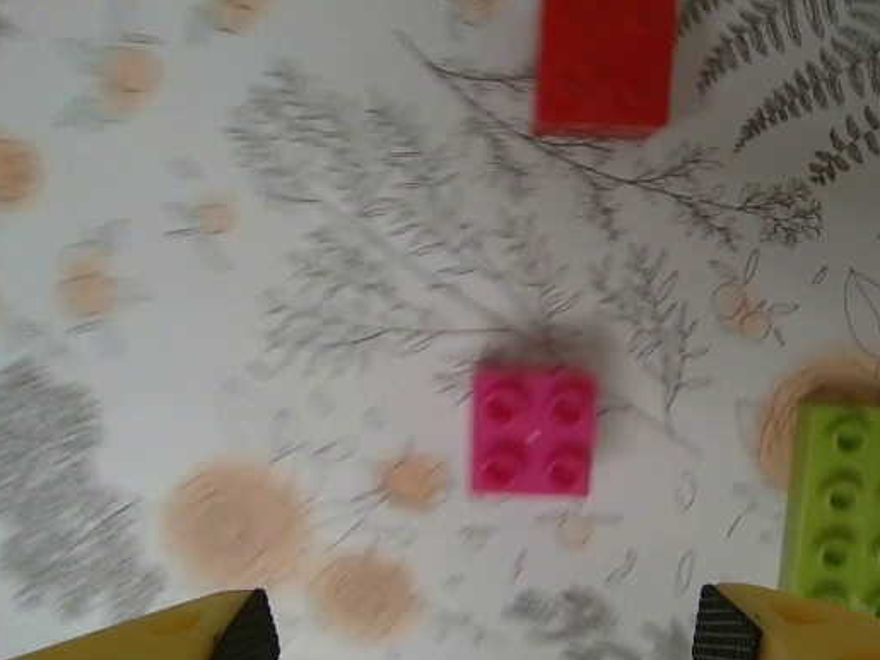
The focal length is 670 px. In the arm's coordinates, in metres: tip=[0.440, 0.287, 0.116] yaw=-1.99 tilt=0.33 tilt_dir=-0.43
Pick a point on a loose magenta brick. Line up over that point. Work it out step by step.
Loose magenta brick: at (533, 430)
Spot straight below the gripper: (481, 475)
Offset right in the image ≈ 0.013 m
Offset up in the image ≈ 0.011 m
Image right, in the arm's axes = (cos(yaw), sin(yaw)) = (cos(-1.99), sin(-1.99)) = (-0.407, -0.913)
Image up, in the arm's axes = (-sin(yaw), cos(yaw)) = (0.913, -0.407)
Move = offset right × image right + offset up × image up = 0.013 × (-0.407, -0.913) + 0.011 × (0.913, -0.407) = (0.005, -0.016) m
Target = tip + move = (0.440, 0.287) + (0.005, -0.016) = (0.445, 0.271) m
Length of the move = √(0.005² + (-0.016)²) = 0.017 m
Lined up to begin with (within 0.02 m)? 0.017 < 0.02, so yes
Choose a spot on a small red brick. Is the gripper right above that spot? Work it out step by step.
Small red brick: at (605, 57)
Spot straight below the gripper: (481, 475)
Offset right in the image ≈ 0.031 m
Offset up in the image ≈ 0.099 m
Image right, in the arm's axes = (cos(yaw), sin(yaw)) = (cos(-1.99), sin(-1.99)) = (-0.407, -0.913)
Image up, in the arm's axes = (-sin(yaw), cos(yaw)) = (0.913, -0.407)
Move = offset right × image right + offset up × image up = 0.031 × (-0.407, -0.913) + 0.099 × (0.913, -0.407) = (0.078, -0.069) m
Target = tip + move = (0.440, 0.287) + (0.078, -0.069) = (0.518, 0.218) m
Length of the move = √(0.078² + (-0.069)²) = 0.104 m
Lined up (within 0.02 m)? 0.104 ≥ 0.02, so no
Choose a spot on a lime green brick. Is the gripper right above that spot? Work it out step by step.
Lime green brick: at (853, 503)
Spot straight below the gripper: (481, 475)
Offset right in the image ≈ 0.101 m
Offset up in the image ≈ -0.013 m
Image right, in the arm's axes = (cos(yaw), sin(yaw)) = (cos(-1.99), sin(-1.99)) = (-0.407, -0.913)
Image up, in the arm's axes = (-sin(yaw), cos(yaw)) = (0.913, -0.407)
Move = offset right × image right + offset up × image up = 0.101 × (-0.407, -0.913) + (-0.013) × (0.913, -0.407) = (-0.053, -0.087) m
Target = tip + move = (0.440, 0.287) + (-0.053, -0.087) = (0.387, 0.200) m
Length of the move = √((-0.053)² + (-0.087)²) = 0.102 m
Lined up (within 0.02 m)? 0.102 ≥ 0.02, so no
